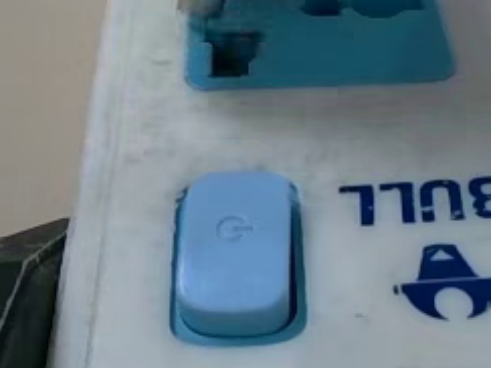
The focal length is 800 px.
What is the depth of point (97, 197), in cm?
8.1
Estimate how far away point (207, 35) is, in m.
0.09
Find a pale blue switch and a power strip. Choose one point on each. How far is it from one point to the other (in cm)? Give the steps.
Pale blue switch: at (233, 253), depth ≈ 7.3 cm
Power strip: at (336, 294), depth ≈ 7.2 cm
Gap in the image plane ≈ 1.0 cm
Depth gap = 7.3 − 7.2 = 0.1 cm
Total distance = √(gap in the image plane² + depth gap²) = √(1.0² + 0.1²) = 1.0 cm
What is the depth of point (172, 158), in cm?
8.3
